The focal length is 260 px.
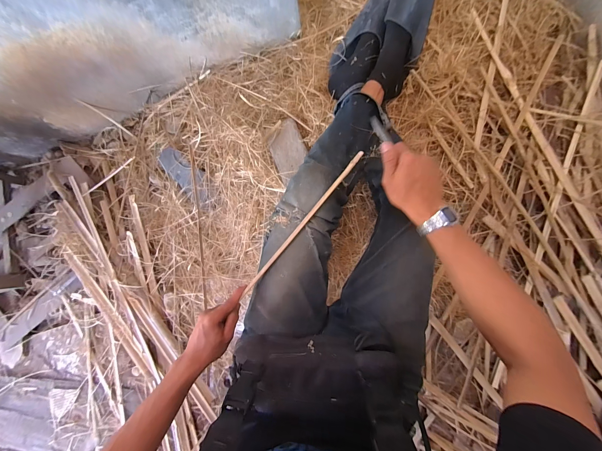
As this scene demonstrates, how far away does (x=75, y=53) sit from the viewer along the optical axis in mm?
684

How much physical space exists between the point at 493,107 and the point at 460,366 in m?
0.745

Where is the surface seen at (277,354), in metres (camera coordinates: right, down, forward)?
(-0.033, 0.182, 0.366)

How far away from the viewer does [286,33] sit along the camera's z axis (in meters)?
0.822

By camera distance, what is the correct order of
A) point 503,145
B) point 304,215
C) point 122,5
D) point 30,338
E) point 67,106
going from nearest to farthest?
1. point 304,215
2. point 122,5
3. point 503,145
4. point 67,106
5. point 30,338

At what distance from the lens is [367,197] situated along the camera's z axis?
0.784 metres

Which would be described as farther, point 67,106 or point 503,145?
point 67,106

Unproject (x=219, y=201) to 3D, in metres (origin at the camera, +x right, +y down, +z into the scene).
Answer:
(-0.275, -0.083, 0.884)

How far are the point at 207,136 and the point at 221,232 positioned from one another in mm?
322

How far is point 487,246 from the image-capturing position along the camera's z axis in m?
0.739

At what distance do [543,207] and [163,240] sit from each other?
1124mm

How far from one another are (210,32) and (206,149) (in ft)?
1.089

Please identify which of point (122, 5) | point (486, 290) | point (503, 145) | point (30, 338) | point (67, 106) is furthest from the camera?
point (30, 338)

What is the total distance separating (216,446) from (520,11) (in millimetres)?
1161

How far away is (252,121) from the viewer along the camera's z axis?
0.869 m

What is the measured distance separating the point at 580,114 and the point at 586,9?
0.916 ft

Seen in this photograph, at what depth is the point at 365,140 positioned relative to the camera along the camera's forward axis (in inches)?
24.97

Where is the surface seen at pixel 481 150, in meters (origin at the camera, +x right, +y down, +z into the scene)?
(0.501, -0.206, 0.721)

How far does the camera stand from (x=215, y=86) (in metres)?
0.879

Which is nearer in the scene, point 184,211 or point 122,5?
point 122,5

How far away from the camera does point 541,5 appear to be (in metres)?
0.716

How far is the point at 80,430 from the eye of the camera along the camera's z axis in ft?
2.927

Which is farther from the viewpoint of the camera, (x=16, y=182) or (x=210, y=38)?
(x=16, y=182)
